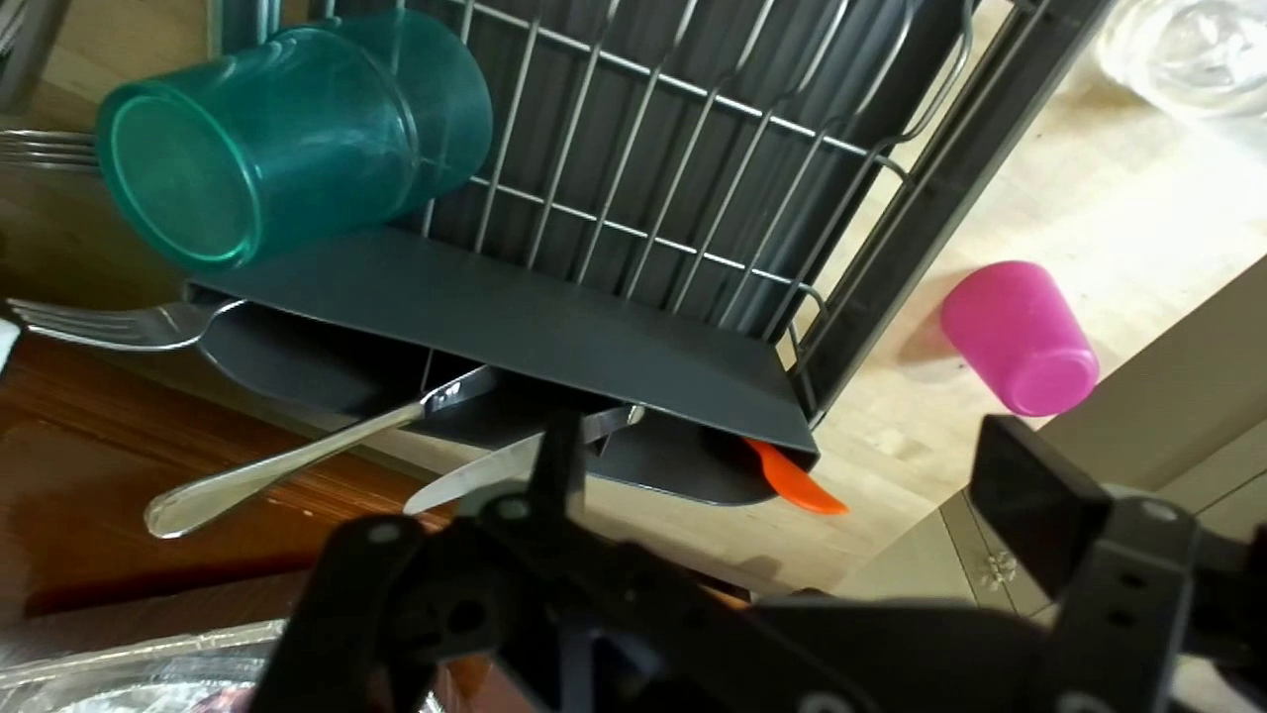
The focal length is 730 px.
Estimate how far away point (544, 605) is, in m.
0.099
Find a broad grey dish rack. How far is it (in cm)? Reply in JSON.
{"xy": [609, 270], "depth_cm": 42.7}
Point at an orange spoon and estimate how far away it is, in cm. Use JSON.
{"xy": [789, 481], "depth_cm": 36.6}
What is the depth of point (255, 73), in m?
0.251
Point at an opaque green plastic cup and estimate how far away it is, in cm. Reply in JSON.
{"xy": [283, 145], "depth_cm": 24.7}
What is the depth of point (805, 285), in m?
0.433
